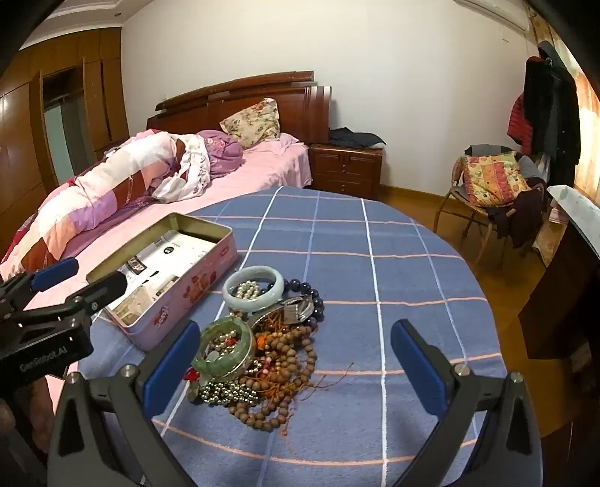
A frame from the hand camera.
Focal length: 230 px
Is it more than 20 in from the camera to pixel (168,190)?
yes
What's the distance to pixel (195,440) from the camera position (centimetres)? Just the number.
13.6
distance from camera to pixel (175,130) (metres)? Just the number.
1.897
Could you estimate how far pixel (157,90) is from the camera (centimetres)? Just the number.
182.0
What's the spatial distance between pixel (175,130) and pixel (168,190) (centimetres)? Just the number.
157.4
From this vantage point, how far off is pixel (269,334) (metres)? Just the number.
0.217
